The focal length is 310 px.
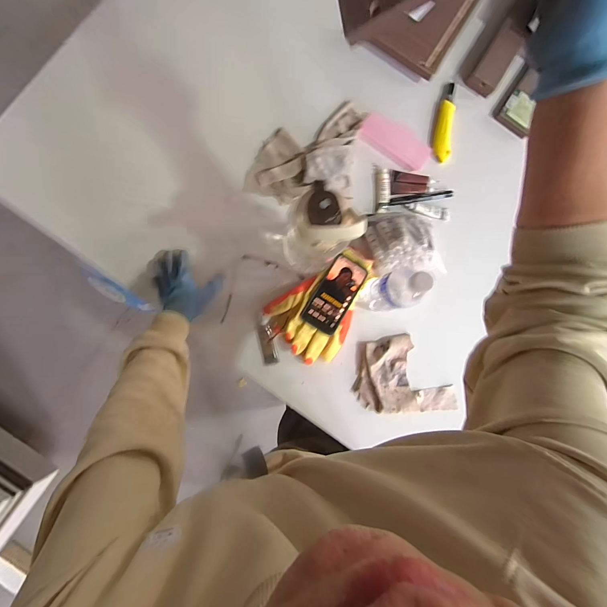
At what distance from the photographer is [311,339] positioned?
2.033 ft

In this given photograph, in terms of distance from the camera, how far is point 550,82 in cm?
25.8

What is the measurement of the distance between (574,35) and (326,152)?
1.447 feet

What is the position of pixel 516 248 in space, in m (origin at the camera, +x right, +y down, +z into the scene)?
(0.216, -0.056, 0.314)

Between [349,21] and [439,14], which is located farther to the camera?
[439,14]

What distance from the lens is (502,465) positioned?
205mm

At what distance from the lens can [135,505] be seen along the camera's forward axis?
0.335 metres

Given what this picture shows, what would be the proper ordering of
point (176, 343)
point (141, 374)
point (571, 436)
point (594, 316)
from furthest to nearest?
point (176, 343) → point (141, 374) → point (594, 316) → point (571, 436)

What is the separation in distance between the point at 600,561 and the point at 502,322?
0.201 m

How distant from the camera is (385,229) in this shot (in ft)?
2.029

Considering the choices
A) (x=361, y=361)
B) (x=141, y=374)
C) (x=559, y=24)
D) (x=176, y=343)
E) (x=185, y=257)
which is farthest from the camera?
(x=361, y=361)

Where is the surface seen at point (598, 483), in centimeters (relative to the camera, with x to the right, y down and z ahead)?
(17.1, 10.5, 17.9)

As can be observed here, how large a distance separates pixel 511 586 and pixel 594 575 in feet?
0.133

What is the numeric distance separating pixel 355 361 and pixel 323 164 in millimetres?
414

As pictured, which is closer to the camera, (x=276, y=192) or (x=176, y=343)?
(x=176, y=343)

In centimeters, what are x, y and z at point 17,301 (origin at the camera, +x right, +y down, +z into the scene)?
(-127.1, -1.0, 137.1)

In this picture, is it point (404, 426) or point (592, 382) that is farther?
point (404, 426)

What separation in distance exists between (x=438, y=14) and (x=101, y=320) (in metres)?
1.587

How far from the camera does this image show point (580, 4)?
0.715 feet

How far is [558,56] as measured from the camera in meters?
0.245

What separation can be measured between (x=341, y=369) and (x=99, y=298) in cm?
125.8

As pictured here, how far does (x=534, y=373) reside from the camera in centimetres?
25.6

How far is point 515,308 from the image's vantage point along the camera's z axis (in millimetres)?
305
